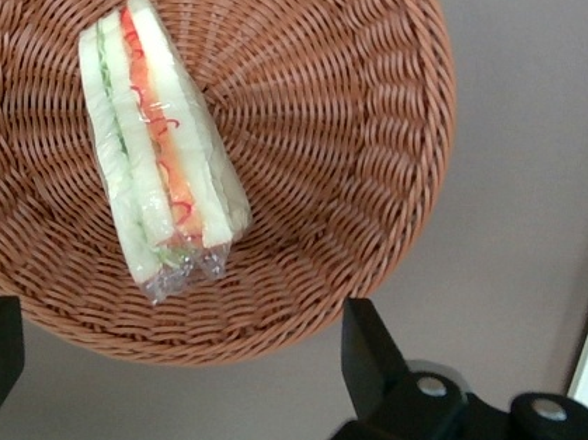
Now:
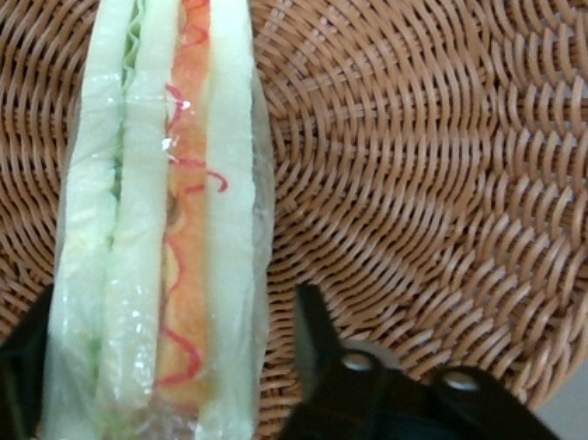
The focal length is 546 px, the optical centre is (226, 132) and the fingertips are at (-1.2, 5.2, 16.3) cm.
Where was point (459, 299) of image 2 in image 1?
[350, 208]
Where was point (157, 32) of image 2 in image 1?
[116, 61]
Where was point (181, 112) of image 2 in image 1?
[142, 96]
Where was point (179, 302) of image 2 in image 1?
[173, 186]
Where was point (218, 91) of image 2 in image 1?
[157, 78]
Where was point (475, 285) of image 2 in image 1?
[360, 197]
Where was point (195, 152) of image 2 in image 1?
[156, 113]
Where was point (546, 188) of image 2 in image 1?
[395, 122]
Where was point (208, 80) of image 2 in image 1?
[150, 74]
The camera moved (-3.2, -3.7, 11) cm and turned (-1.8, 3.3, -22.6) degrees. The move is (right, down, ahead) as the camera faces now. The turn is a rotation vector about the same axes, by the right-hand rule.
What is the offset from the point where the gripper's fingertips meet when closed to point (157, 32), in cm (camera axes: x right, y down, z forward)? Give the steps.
Same point in image 1: (116, 61)
Lens distortion: small, but there's too little parallax to triangulate reliably
Estimated depth ≈ 16.4 cm
Right of the camera = (x - centre x) · depth / focal length = (157 - 226) · 16.4 / 546 = -2.1 cm
Down from the camera = (y - centre y) · depth / focal length = (32 - 132) · 16.4 / 546 = -3.0 cm
From the fingertips = (right, down, depth) - fingertips = (-2.1, -3.0, 16.4) - (-1.2, 5.2, 16.3) = (-0.9, -8.2, 0.1) cm
Would closing now pinch that exact spot? no
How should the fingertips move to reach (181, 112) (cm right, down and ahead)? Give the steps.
Same point in image 1: (142, 96)
Lens distortion: small
With the camera's turn undone = (142, 96) rotated by (1.8, -3.3, 22.6) degrees = (134, 43)
Shift in y = 43 - 112 = -69 px
Pixels from centre = 43 - 132 = -89 px
Depth = (focal length · move down - pixels from centre · move ahead) / shift = (546 · (-3.7) - (-89) · 11) / (-69) = (-2020.2 - (-979)) / (-69) = -1041.2 / (-69) = 15.1 cm
Right of the camera = (x - centre x) · depth / focal length = (181 - 226) · 15.1 / 546 = -1.2 cm
Down from the camera = (y - centre y) · depth / focal length = (112 - 132) · 15.1 / 546 = -0.6 cm
From the fingertips = (right, down, depth) - fingertips = (-1.2, -0.6, 15.1) - (-1.2, 5.2, 16.3) = (0.0, -5.8, -1.2) cm
Would closing now pinch that exact spot? no
